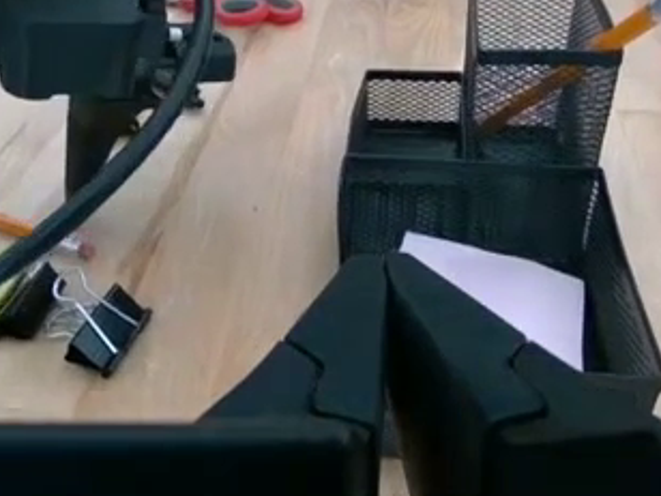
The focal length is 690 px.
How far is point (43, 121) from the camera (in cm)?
43.2
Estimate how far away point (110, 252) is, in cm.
33.1
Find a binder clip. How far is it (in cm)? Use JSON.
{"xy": [108, 331], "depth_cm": 27.9}
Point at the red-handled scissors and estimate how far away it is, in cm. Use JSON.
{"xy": [247, 5], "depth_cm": 53.5}
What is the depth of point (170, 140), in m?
0.407
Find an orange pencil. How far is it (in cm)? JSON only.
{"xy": [567, 71], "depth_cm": 25.9}
